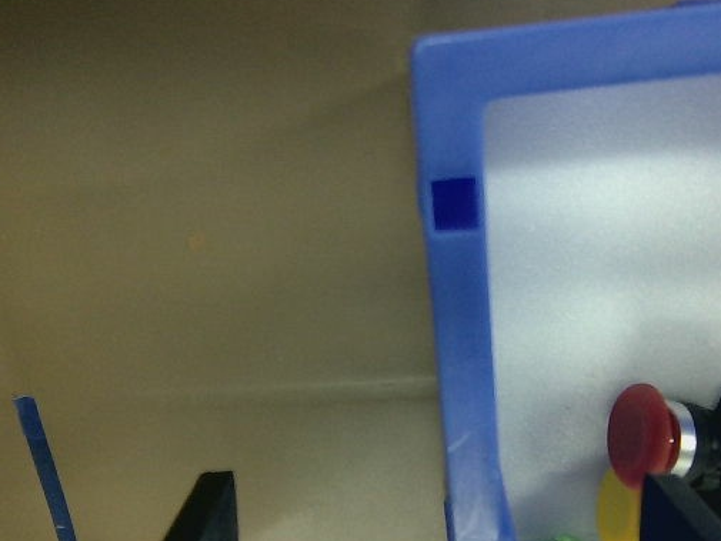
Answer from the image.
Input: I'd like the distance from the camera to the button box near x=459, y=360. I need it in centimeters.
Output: Looks like 13.1 cm.
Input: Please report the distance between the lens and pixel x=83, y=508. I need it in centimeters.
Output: Estimated at 32.4 cm.
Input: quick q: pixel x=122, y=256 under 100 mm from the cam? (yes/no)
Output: No.
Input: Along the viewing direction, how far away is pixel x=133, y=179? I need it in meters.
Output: Depth: 0.264 m.
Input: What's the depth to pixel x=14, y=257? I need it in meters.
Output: About 0.279 m.
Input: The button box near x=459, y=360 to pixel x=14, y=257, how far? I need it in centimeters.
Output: 22.3 cm
